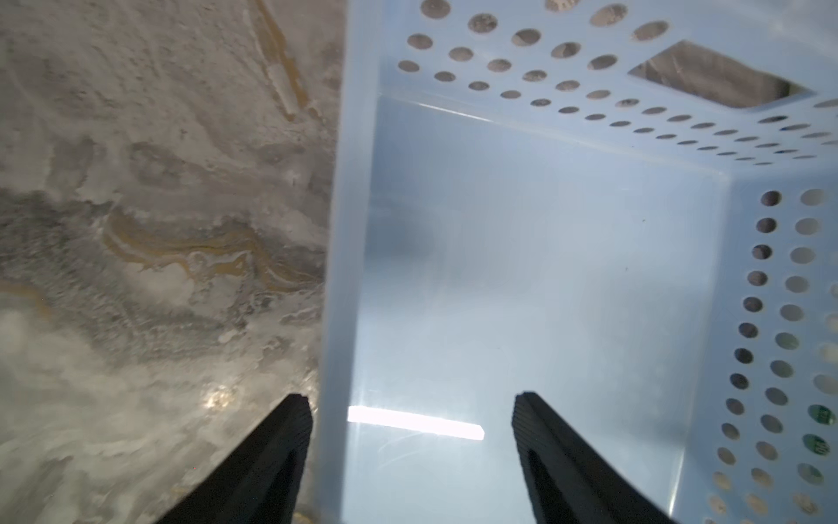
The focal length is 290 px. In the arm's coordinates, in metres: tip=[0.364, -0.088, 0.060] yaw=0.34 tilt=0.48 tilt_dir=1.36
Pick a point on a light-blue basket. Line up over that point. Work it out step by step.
Light-blue basket: at (560, 253)
Going straight down, the gripper lands at: (387, 353)
Gap right in the image ≈ 0.093 m
Gap up in the image ≈ 0.044 m
Image right, in the arm's axes = (cos(yaw), sin(yaw)) = (cos(0.34), sin(0.34)) = (0.943, 0.333)
Image up, in the arm's axes = (-sin(yaw), cos(yaw)) = (-0.333, 0.943)
Move = gap right × image right + gap up × image up = 0.093 × (0.943, 0.333) + 0.044 × (-0.333, 0.943) = (0.073, 0.072) m
New position = tip + move = (0.364, -0.088) + (0.073, 0.072) = (0.437, -0.016) m
Distance to move = √(0.073² + 0.072²) = 0.103 m
Lined up before moving (within 0.02 m)? 0.103 ≥ 0.02, so no
